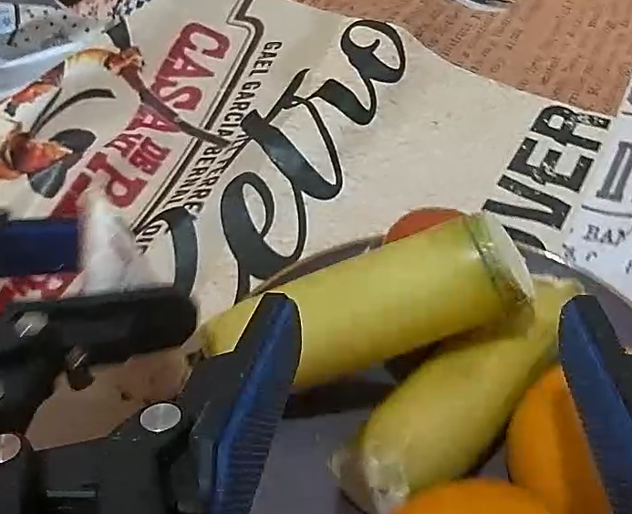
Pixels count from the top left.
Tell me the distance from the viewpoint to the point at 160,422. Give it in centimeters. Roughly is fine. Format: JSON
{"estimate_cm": 9}

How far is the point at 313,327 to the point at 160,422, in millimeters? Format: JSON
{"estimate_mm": 98}

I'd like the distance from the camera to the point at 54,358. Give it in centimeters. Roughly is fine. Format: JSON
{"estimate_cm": 12}

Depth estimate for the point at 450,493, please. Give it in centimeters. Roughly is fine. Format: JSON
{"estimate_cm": 14}

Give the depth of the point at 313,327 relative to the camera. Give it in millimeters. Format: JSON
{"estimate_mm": 180}

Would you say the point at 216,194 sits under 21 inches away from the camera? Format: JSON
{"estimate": true}

